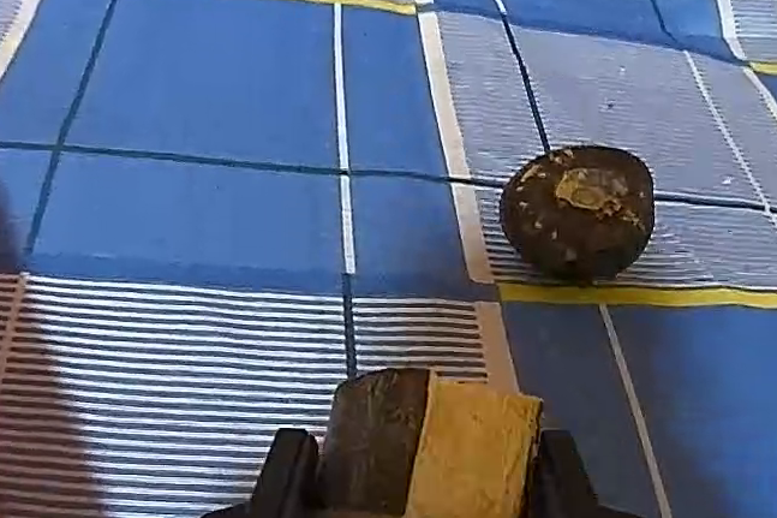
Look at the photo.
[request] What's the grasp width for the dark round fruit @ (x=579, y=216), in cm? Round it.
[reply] 5
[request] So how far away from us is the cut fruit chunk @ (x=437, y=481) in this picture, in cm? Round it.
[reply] 10
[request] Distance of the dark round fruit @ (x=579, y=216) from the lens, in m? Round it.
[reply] 0.22
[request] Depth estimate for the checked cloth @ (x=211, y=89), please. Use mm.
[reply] 258
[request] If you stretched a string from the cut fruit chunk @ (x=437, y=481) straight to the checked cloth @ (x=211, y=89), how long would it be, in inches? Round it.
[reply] 8
